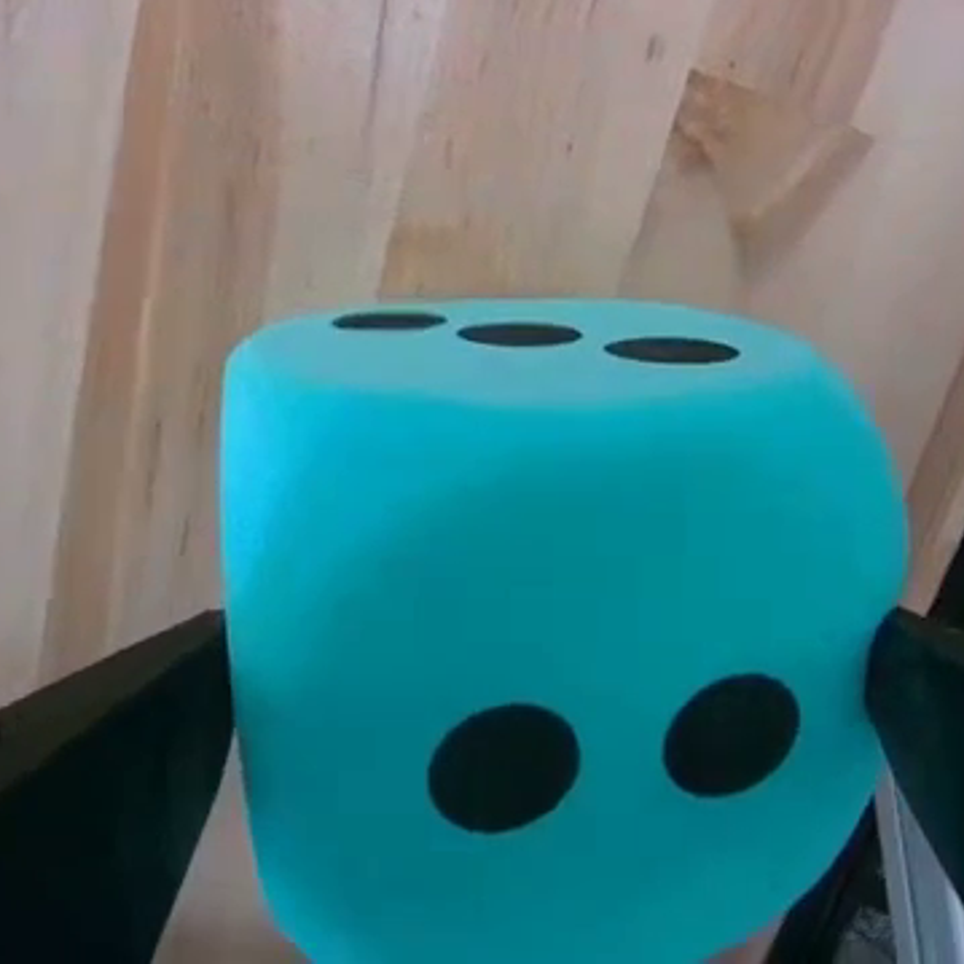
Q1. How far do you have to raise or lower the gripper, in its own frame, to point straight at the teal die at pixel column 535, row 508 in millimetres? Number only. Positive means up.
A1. +26

